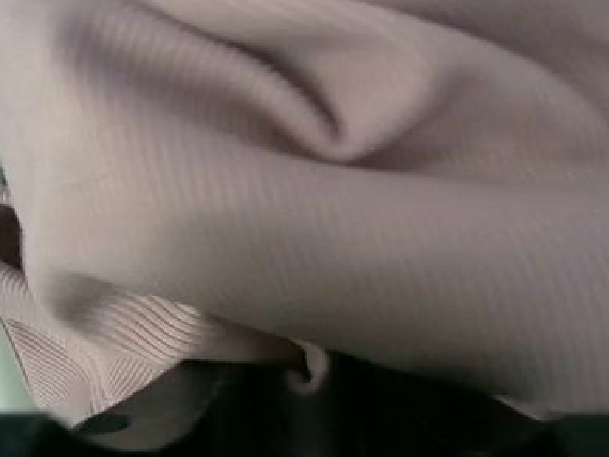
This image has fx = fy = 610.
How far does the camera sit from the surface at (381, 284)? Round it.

9 cm.

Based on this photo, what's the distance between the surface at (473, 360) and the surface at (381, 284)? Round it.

2 cm.

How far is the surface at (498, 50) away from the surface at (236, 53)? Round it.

4 cm.

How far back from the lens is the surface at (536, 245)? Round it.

9 cm.

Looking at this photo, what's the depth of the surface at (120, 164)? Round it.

9 cm.

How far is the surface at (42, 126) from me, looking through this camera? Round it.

10 cm.

